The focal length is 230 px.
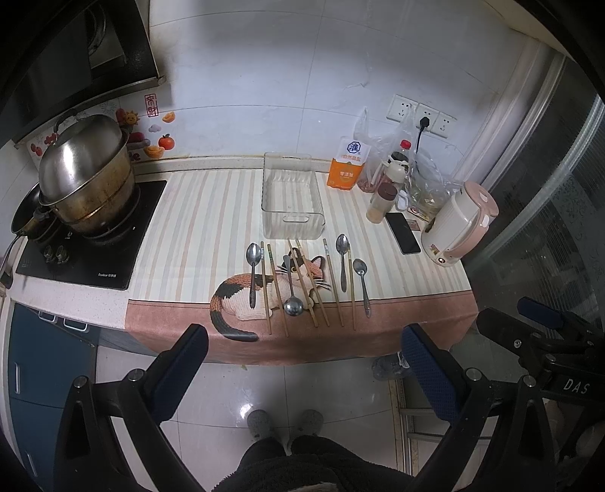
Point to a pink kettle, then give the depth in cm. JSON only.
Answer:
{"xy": [459, 223], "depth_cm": 51.4}

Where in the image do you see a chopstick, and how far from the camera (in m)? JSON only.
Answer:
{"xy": [352, 288], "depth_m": 0.556}

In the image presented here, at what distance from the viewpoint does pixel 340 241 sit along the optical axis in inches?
24.42

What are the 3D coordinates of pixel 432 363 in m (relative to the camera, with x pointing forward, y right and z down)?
(0.082, 0.055, 0.046)

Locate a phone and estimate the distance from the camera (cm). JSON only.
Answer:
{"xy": [403, 232], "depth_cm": 68.0}

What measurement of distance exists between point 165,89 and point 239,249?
53.7cm

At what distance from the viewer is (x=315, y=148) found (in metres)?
0.718

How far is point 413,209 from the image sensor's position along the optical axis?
75.1 cm

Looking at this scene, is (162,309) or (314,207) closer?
(162,309)

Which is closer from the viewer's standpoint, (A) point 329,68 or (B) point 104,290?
(B) point 104,290

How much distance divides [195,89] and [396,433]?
179.0 centimetres

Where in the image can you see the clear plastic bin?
(293, 223)

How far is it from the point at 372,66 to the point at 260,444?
4.346ft

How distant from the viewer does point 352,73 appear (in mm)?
489

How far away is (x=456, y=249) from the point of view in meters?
0.531

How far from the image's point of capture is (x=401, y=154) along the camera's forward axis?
0.638 metres

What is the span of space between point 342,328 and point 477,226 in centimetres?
40.8

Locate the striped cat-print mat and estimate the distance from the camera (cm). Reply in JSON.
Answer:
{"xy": [197, 242], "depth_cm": 55.9}

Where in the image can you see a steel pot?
(87, 174)

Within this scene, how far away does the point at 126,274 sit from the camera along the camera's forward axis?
1.526 ft

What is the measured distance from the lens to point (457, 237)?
1.758 feet

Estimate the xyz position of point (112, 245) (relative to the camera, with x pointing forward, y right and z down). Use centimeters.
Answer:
(49.8, -54.7, -3.3)

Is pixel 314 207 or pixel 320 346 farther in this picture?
pixel 314 207
